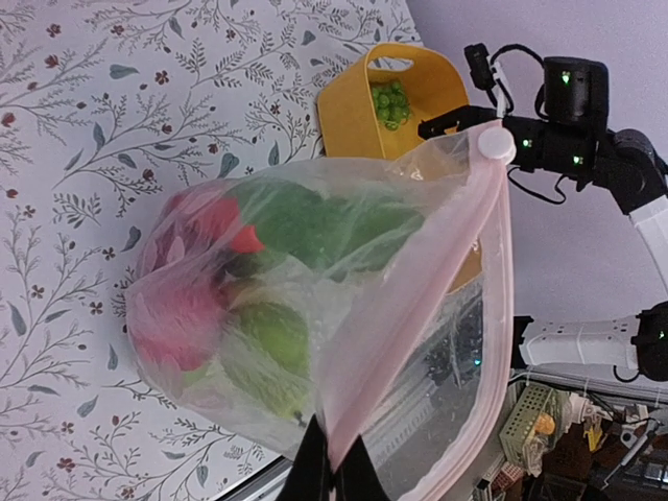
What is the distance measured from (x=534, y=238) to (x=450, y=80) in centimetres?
38.7

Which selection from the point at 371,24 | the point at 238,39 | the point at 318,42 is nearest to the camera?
the point at 238,39

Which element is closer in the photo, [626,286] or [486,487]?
[626,286]

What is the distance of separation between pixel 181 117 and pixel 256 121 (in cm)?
9.0

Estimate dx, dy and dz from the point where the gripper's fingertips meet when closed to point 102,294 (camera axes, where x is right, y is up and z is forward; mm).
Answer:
(-220, 5, 200)

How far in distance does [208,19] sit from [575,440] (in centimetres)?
439.2

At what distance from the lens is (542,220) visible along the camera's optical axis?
2.057ft

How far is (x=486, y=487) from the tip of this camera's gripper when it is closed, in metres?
0.934

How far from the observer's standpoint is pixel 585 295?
0.616 m

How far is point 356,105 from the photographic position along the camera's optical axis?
1.168 ft

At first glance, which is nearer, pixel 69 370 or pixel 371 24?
pixel 69 370

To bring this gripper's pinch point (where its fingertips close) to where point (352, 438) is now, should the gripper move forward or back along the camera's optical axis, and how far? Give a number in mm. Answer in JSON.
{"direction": "back", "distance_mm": 19}

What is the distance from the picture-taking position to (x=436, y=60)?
443 millimetres

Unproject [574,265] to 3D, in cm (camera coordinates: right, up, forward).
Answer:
(49.7, -4.0, 61.0)

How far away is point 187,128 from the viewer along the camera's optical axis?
0.346m

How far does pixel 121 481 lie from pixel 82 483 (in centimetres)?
4.5

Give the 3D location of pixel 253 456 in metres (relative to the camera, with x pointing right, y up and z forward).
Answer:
(-0.096, -0.259, 0.379)

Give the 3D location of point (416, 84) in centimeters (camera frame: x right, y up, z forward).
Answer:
(13.1, 24.7, 49.5)

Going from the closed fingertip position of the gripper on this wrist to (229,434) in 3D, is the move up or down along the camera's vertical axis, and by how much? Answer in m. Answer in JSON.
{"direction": "down", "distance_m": 0.167}

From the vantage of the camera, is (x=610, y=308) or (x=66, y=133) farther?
(x=610, y=308)

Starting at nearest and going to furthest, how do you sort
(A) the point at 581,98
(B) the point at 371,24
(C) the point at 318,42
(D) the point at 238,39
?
(A) the point at 581,98, (D) the point at 238,39, (C) the point at 318,42, (B) the point at 371,24

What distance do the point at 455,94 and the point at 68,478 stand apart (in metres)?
0.691

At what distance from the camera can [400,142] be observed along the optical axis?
528 millimetres

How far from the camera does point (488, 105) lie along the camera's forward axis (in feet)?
1.967

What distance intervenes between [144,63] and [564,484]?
414.6cm

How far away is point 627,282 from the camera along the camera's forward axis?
0.529 meters

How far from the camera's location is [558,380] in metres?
0.700
